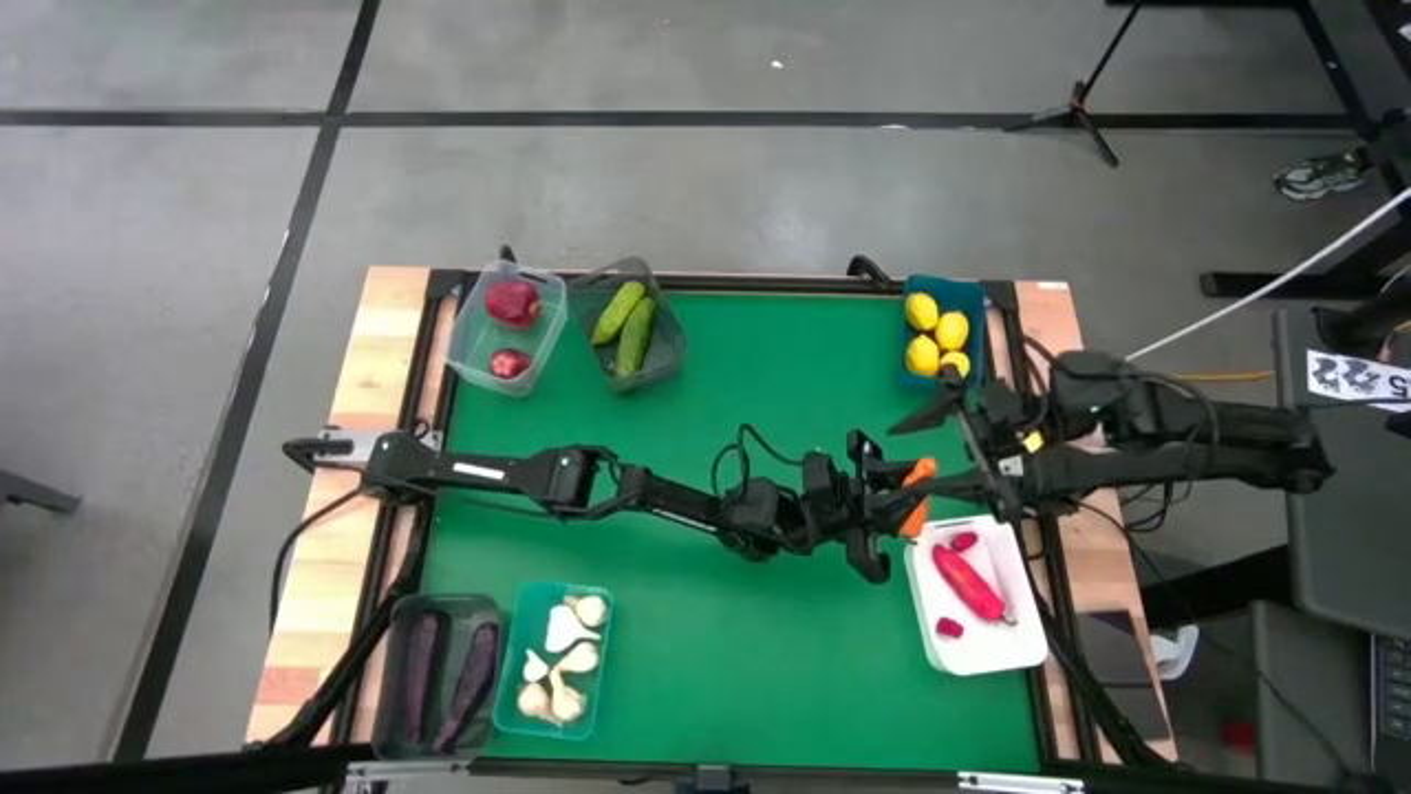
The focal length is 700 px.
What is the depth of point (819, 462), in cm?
78.9
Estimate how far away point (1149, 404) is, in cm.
72.1
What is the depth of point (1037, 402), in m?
0.74
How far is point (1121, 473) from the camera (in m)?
0.89
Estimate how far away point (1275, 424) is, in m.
0.74
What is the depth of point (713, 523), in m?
0.87
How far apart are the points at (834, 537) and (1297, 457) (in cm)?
51.1
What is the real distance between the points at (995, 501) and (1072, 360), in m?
0.16
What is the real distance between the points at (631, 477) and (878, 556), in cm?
29.7
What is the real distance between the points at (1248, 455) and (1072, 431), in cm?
27.4
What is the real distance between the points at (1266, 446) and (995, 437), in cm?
30.8
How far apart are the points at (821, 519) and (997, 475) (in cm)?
19.9
